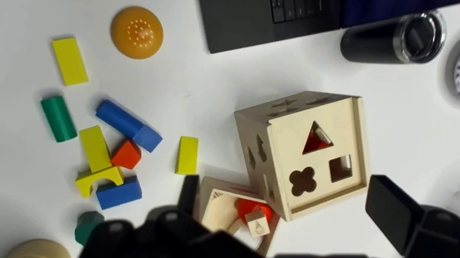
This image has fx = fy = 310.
Question: will need to grip the orange block, how wide is it
Answer: I'd say 1.4 in.

Question: The orange block seen at (127, 155) is how far from the red marking seen at (243, 189)?
Answer: Straight line: 7.7 in.

Question: What's the spatial distance between the orange dome seen at (137, 32) and the little wooden cube seen at (257, 224)?
Answer: 13.3 in or so.

Question: Depth estimate for the orange block, please.
Answer: Looks like 17.9 in.

